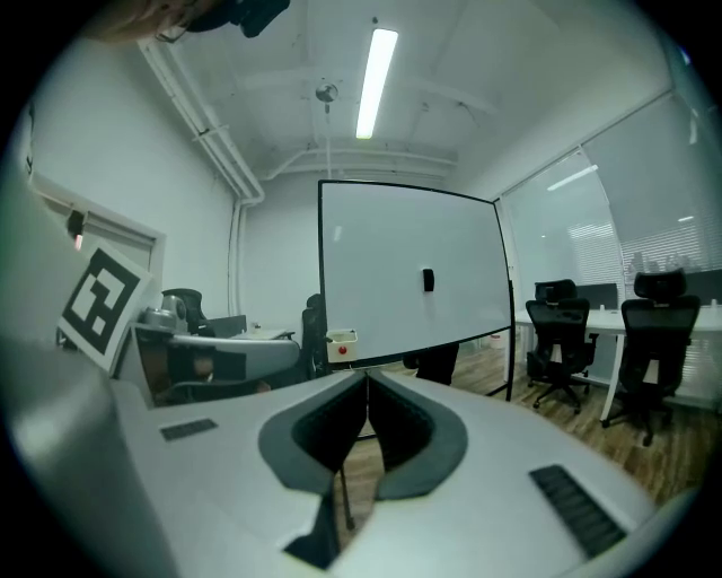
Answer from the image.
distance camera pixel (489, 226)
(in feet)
3.0
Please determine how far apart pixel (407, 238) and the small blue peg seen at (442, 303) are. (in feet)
not found
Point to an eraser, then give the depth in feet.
(428, 279), 2.5 ft
